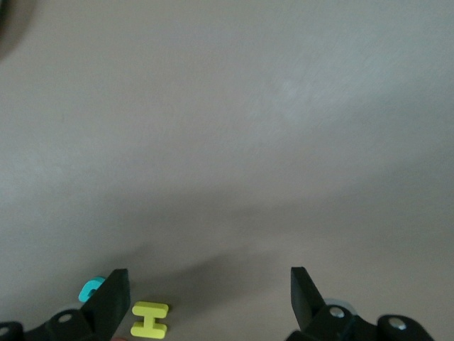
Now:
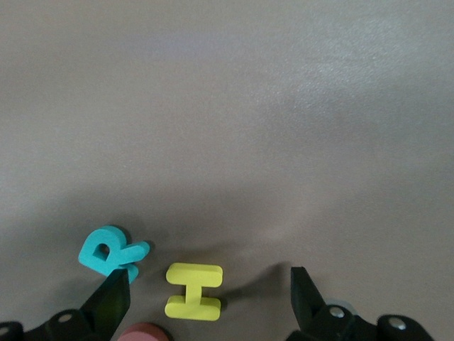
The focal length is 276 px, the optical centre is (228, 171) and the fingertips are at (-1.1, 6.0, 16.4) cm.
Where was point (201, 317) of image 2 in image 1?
[153, 336]
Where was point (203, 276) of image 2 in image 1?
[155, 311]
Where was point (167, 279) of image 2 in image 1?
[133, 312]
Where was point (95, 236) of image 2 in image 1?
[88, 285]
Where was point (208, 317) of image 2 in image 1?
[157, 336]
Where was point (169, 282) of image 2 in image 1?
[134, 314]
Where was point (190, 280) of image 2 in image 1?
[147, 313]
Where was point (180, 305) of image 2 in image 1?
[140, 328]
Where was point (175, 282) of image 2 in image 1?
[138, 314]
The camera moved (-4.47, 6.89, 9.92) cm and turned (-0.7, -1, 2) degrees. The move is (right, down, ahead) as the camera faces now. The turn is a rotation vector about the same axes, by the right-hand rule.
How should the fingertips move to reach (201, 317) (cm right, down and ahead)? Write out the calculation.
In image 1: (153, 336)
Lens distortion: small
Corrected for the turn = (153, 336) rotated by (0.7, 1, -2) degrees = (164, 333)
Disparity in x = 164 − 201 = -37 px
Pixels from centre = 164 − 228 = -64 px
Depth = (focal length × move right − pixels from centre × move ahead) ÷ disparity = (276 × (-4.47) − (-64) × 9.92) ÷ (-37) = (-1233.72 − (-634.88)) ÷ (-37) = -598.84 ÷ (-37) = 16.2 cm
Right of the camera = (x − centre x) × depth ÷ focal length = (201 − 228) × 16.2 ÷ 276 = -1.6 cm
Down from the camera = (y − centre y) × depth ÷ focal length = (317 − 171) × 16.2 ÷ 276 = 8.6 cm
Offset = (right, down, depth) − fingertips = (-1.6, 8.6, 16.2) − (-1.1, 6.0, 16.4) = (-0.5, 2.6, -0.2) cm
Between the fingers? no
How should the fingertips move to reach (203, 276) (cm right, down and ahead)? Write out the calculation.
In image 1: (155, 311)
Lens distortion: small
Corrected for the turn = (155, 311) rotated by (0.7, 1, -2) degrees = (165, 309)
Disparity in x = 165 − 203 = -38 px
Pixels from centre = 165 − 228 = -63 px
Depth = (focal length × move right − pixels from centre × move ahead) ÷ disparity = (276 × (-4.47) − (-63) × 9.92) ÷ (-38) = (-1233.72 − (-624.96)) ÷ (-38) = -608.76 ÷ (-38) = 16.0 cm
Right of the camera = (x − centre x) × depth ÷ focal length = (203 − 228) × 16.0 ÷ 276 = -1.4 cm
Down from the camera = (y − centre y) × depth ÷ focal length = (276 − 171) × 16.0 ÷ 276 = 6.1 cm
Offset = (right, down, depth) − fingertips = (-1.4, 6.1, 16.0) − (-1.1, 6.0, 16.4) = (-0.3, 0.1, -0.4) cm
Between the fingers? yes
